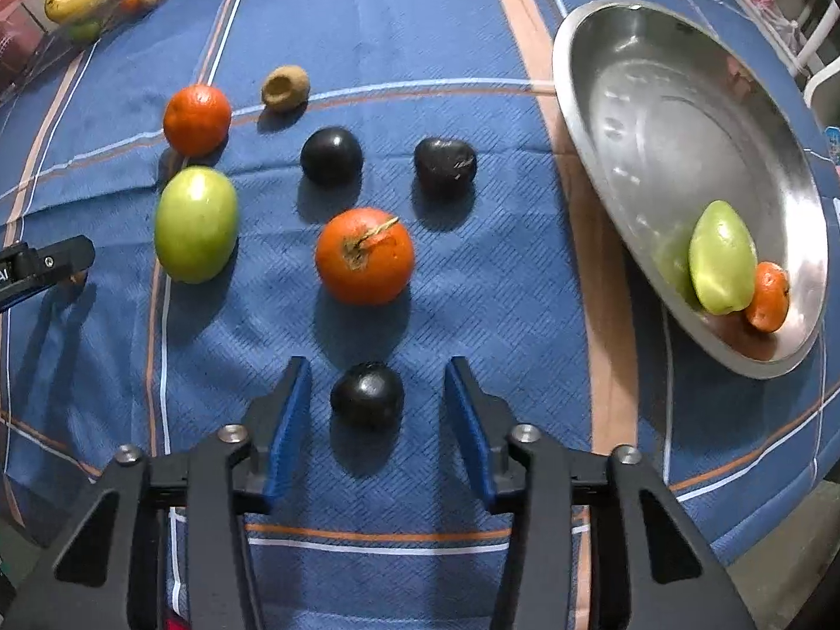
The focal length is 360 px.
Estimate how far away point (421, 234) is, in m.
0.146
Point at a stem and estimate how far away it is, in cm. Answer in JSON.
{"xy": [384, 226], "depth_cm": 11.9}
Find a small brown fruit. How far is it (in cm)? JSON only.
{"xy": [285, 89], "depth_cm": 15.7}
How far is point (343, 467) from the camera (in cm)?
12.7
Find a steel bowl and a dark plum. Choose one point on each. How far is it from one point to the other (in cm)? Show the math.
Steel bowl: pixel (663, 118), depth ≈ 14.5 cm
Dark plum: pixel (368, 395), depth ≈ 11.8 cm
Difference in the image plane ≈ 21.7 cm
Depth difference = 14.5 − 11.8 = 2.7 cm
Total distance = √(difference in the image plane² + depth difference²) = √(21.7² + 2.7²) = 21.9 cm
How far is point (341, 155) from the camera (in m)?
0.141
